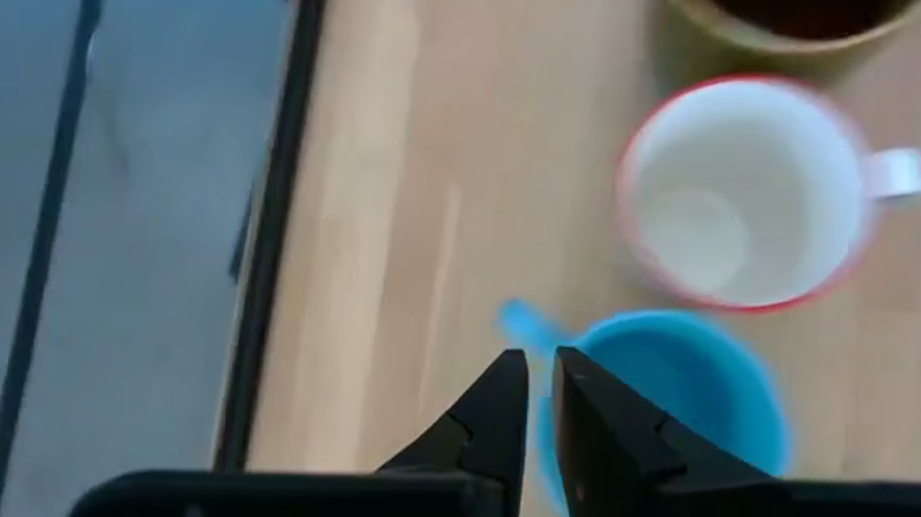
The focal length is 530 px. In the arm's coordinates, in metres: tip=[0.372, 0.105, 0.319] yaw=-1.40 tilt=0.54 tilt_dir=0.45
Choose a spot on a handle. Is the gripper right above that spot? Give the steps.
Handle: at (900, 170)
Where the gripper would land: (569, 370)
Error right in the picture ≈ 0.122 m
Error up in the picture ≈ 0.068 m
Picture right, in the arm's axes = (cos(yaw), sin(yaw)) = (cos(-1.40), sin(-1.40)) = (0.170, -0.985)
Picture up, in the arm's axes = (-sin(yaw), cos(yaw)) = (0.985, 0.170)
Move = error right × picture right + error up × picture up = 0.122 × (0.170, -0.985) + 0.068 × (0.985, 0.170) = (0.088, -0.109) m
Goal = tip + move = (0.372, 0.105) + (0.088, -0.109) = (0.460, -0.004) m
Length of the move = √(0.088² + (-0.109)²) = 0.140 m
Lined up (within 0.02 m)? 0.140 ≥ 0.02, so no
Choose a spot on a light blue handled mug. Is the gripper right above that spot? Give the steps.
Light blue handled mug: at (667, 352)
Where the gripper would land: (569, 370)
Error right in the picture ≈ 0.046 m
Error up in the picture ≈ 0.007 m
Picture right, in the arm's axes = (cos(yaw), sin(yaw)) = (cos(-1.40), sin(-1.40)) = (0.170, -0.985)
Picture up, in the arm's axes = (-sin(yaw), cos(yaw)) = (0.985, 0.170)
Move = error right × picture right + error up × picture up = 0.046 × (0.170, -0.985) + 0.007 × (0.985, 0.170) = (0.015, -0.044) m
Goal = tip + move = (0.372, 0.105) + (0.015, -0.044) = (0.387, 0.061) m
Length of the move = √(0.015² + (-0.044)²) = 0.046 m
Lined up (within 0.02 m)? 0.046 ≥ 0.02, so no
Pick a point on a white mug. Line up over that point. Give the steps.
White mug: at (753, 183)
Where the gripper would land: (569, 370)
Error right in the picture ≈ 0.075 m
Error up in the picture ≈ 0.068 m
Picture right, in the arm's axes = (cos(yaw), sin(yaw)) = (cos(-1.40), sin(-1.40)) = (0.170, -0.985)
Picture up, in the arm's axes = (-sin(yaw), cos(yaw)) = (0.985, 0.170)
Move = error right × picture right + error up × picture up = 0.075 × (0.170, -0.985) + 0.068 × (0.985, 0.170) = (0.080, -0.062) m
Goal = tip + move = (0.372, 0.105) + (0.080, -0.062) = (0.452, 0.043) m
Length of the move = √(0.080² + (-0.062)²) = 0.101 m
Already lined up (within 0.02 m)? 0.101 ≥ 0.02, so no
